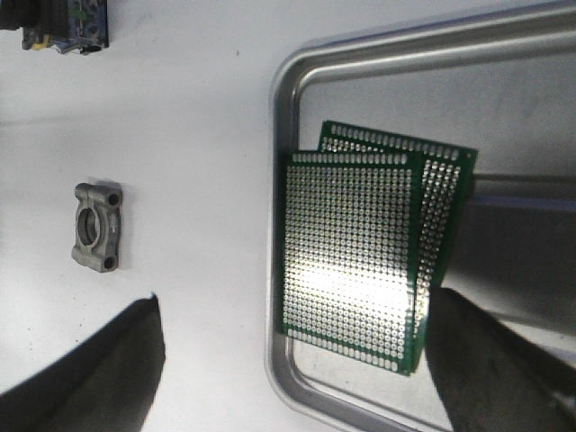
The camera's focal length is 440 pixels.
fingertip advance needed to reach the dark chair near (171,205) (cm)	Not in view
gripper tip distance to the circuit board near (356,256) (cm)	6.2
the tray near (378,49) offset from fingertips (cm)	3.0 right, 6.7 up, 7.1 forward
